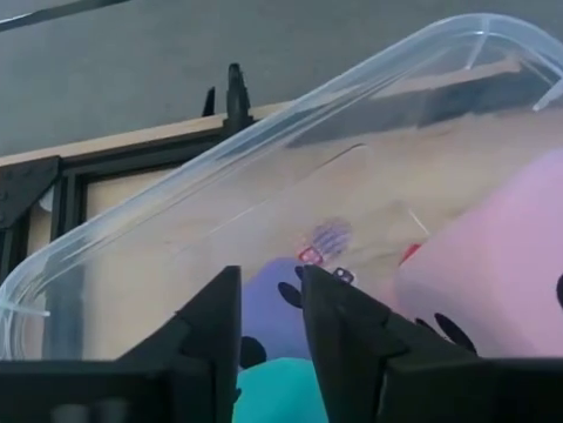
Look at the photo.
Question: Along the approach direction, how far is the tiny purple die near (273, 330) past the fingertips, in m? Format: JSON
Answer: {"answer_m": 0.047}

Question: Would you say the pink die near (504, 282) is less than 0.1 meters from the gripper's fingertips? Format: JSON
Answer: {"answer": true}

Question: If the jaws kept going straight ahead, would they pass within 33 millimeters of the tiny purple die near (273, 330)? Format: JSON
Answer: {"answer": false}

